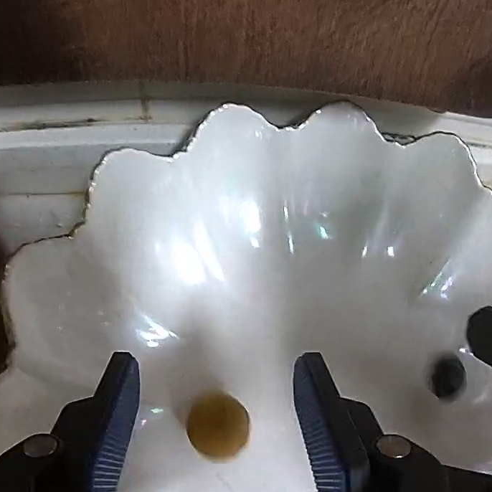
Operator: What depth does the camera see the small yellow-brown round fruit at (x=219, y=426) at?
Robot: around 177mm
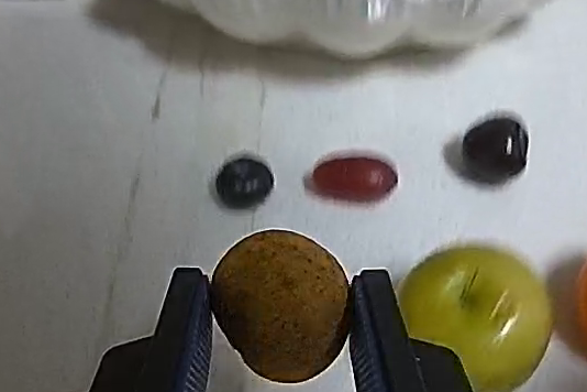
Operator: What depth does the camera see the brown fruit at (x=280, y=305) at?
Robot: around 112mm
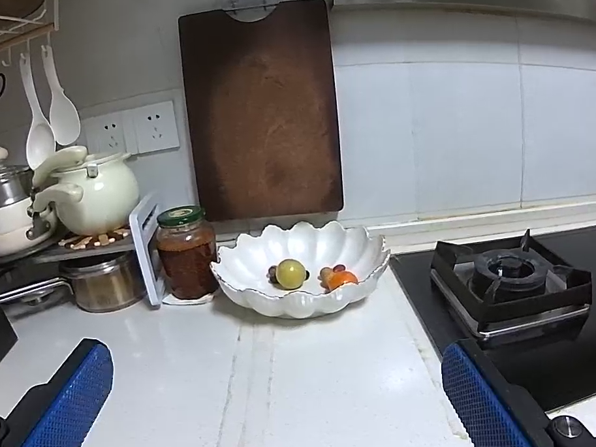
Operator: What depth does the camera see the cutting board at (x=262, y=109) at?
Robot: around 691mm
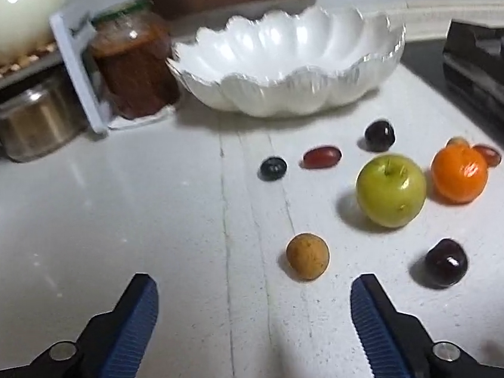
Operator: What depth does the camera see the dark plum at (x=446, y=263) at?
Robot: around 186mm
